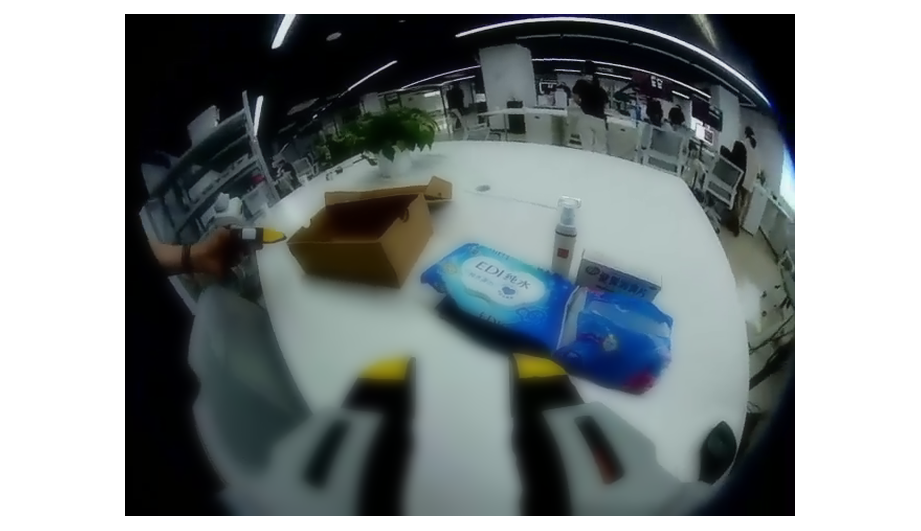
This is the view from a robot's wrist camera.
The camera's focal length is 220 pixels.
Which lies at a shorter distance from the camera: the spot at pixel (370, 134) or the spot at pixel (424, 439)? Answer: the spot at pixel (424, 439)
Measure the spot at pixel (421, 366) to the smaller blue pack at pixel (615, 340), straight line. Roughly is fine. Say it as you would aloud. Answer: twenty-one centimetres
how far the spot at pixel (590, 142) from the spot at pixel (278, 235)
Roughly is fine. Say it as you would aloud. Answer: two hundred ninety-one centimetres
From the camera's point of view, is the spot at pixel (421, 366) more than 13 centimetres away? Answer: yes
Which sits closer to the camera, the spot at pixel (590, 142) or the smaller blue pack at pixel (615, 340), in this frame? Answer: the smaller blue pack at pixel (615, 340)
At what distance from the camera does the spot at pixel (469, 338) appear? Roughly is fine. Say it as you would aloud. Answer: twenty-six centimetres
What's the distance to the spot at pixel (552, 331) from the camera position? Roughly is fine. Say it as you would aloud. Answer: twenty centimetres
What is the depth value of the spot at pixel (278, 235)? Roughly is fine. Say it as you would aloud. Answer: thirty-three centimetres
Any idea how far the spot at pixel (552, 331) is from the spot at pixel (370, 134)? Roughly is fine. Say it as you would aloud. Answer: eighty centimetres
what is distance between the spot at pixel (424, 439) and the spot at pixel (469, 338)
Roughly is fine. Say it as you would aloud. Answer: thirteen centimetres
